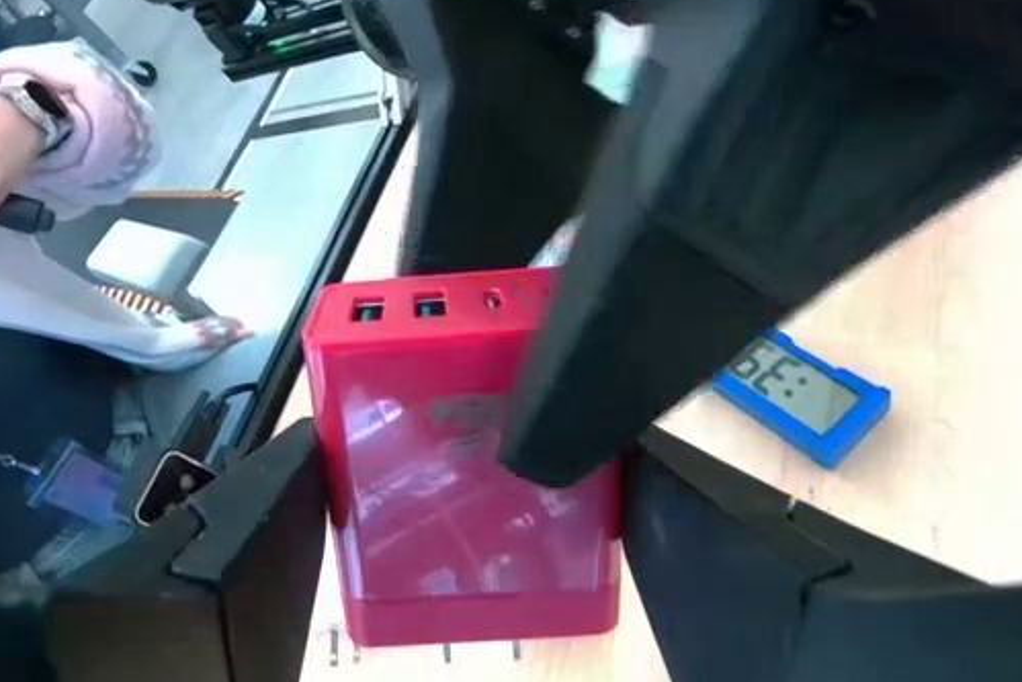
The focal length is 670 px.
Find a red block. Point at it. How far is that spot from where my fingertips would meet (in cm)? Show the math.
Where the fingertips would meet: at (479, 447), depth ~ 10.9 cm
Red block: at (474, 551), depth ~ 9.9 cm
Ahead = object depth - fingertip depth = 9.9 - 10.9 = -1.0 cm
Right of the fingertips ~ -0.2 cm
Down from the fingertips ~ 1.4 cm
Total distance = sqrt(ahead**2 + right**2 + down**2) = sqrt((-1.0)**2 + (-0.2)**2 + 1.4**2) = 1.7 cm
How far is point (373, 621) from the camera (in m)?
0.103
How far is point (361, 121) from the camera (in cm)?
219.4
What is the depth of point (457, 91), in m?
0.122
